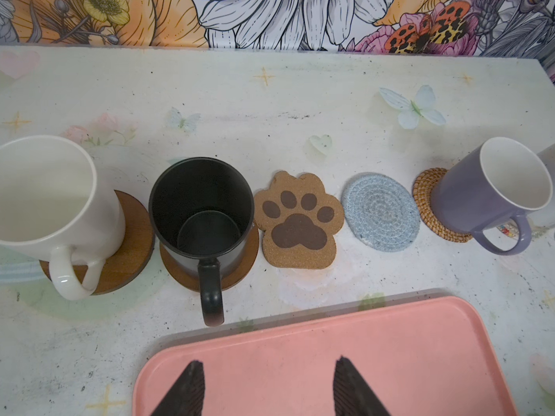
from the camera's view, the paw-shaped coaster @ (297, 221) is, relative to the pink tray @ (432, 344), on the left.
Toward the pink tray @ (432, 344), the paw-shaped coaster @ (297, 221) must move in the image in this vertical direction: down.
